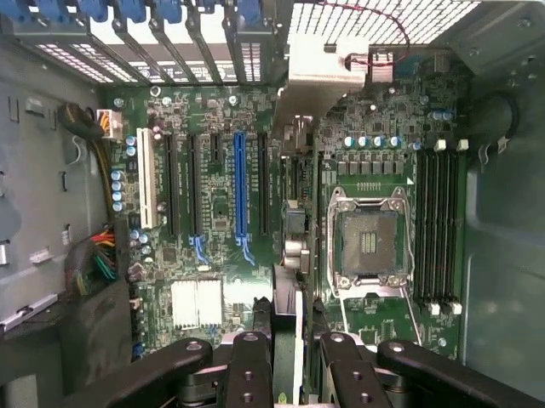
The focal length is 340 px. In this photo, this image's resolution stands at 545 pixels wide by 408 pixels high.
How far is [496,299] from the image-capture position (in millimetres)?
271

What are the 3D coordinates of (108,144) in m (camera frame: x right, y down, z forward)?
(-0.143, -0.056, 0.292)

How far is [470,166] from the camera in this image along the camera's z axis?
0.987ft

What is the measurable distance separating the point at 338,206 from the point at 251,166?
0.282ft

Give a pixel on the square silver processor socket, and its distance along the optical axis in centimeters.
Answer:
(368, 239), 30.8 centimeters

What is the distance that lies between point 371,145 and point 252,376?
25.6cm

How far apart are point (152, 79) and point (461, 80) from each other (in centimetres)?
26.9

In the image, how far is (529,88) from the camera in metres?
0.231

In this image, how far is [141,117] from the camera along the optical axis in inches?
11.57

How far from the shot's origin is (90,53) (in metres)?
0.211

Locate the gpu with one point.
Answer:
(294, 256)

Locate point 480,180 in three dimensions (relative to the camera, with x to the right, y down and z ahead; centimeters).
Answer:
(18.4, -2.4, 29.3)

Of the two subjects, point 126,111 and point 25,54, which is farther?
point 126,111

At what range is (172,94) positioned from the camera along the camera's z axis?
29.4cm

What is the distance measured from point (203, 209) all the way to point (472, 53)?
0.789 ft

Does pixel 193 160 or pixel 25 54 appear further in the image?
pixel 193 160

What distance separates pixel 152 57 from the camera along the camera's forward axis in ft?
0.743

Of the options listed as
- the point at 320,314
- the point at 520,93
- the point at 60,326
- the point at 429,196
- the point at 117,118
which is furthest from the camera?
the point at 429,196

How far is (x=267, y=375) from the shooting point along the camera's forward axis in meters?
0.084
